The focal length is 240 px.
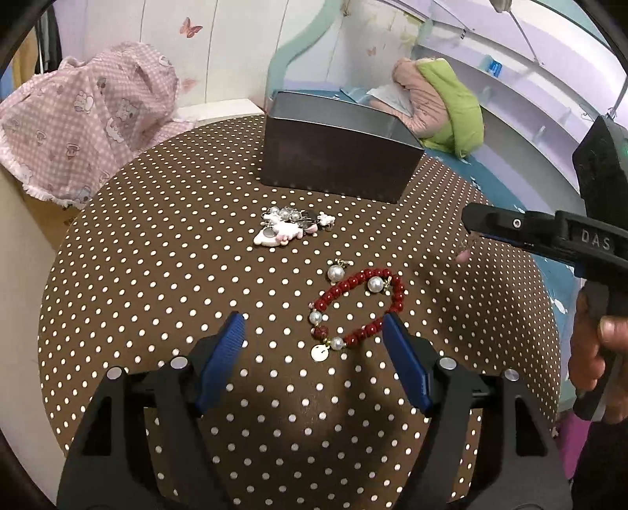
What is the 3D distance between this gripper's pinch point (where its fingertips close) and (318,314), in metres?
0.01

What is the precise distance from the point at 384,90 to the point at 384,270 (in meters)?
1.48

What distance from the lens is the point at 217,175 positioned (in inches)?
8.44

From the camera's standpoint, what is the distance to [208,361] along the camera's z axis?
0.234 ft

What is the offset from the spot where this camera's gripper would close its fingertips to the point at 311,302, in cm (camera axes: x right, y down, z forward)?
(-0.2, -0.3, 2.1)

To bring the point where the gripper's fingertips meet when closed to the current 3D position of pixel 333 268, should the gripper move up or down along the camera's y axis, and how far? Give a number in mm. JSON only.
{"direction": "up", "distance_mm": 24}

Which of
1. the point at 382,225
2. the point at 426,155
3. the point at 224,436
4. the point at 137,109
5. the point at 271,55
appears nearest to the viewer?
the point at 224,436

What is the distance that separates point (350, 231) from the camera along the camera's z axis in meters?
0.20

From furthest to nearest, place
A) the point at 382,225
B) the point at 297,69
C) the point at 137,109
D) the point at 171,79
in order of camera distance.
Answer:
the point at 297,69 → the point at 171,79 → the point at 137,109 → the point at 382,225

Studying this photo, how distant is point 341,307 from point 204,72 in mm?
1460

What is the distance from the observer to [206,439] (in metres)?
0.09

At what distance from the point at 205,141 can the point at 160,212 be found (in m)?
0.13

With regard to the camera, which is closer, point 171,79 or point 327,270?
point 327,270

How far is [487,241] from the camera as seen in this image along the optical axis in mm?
244

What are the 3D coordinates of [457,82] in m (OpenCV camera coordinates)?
(0.838, -0.993, 0.956)

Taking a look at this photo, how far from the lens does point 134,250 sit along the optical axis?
14.5 cm

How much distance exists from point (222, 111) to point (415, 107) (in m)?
1.04

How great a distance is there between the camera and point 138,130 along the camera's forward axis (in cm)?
65.7

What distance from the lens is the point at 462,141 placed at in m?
1.07

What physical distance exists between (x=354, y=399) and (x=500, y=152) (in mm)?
1781

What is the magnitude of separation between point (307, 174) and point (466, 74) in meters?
1.81

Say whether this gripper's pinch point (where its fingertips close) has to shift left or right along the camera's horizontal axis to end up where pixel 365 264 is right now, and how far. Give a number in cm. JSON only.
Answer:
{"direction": "right", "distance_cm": 3.9}

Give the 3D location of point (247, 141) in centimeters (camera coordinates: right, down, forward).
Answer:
(-8.1, -13.6, 26.4)

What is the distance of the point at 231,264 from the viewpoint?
6.19 inches

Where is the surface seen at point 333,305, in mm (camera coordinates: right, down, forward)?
(13, 34, 155)

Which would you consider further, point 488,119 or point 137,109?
point 488,119

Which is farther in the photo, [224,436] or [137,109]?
[137,109]
